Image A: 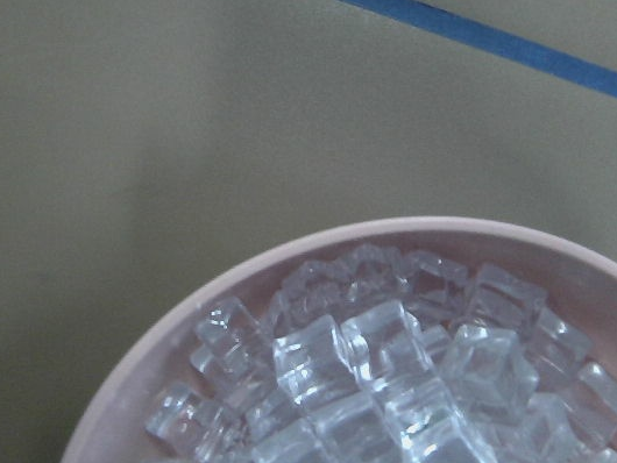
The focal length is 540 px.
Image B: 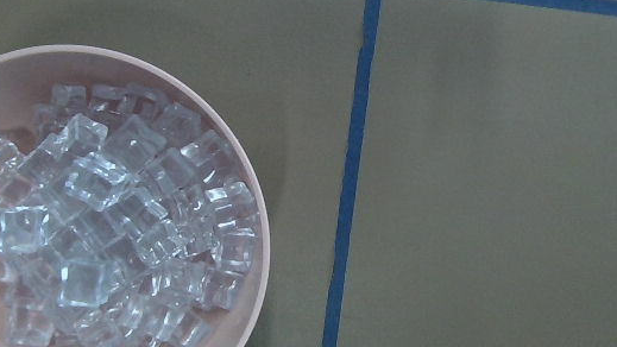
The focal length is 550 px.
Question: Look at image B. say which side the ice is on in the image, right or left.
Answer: left

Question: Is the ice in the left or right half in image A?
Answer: right

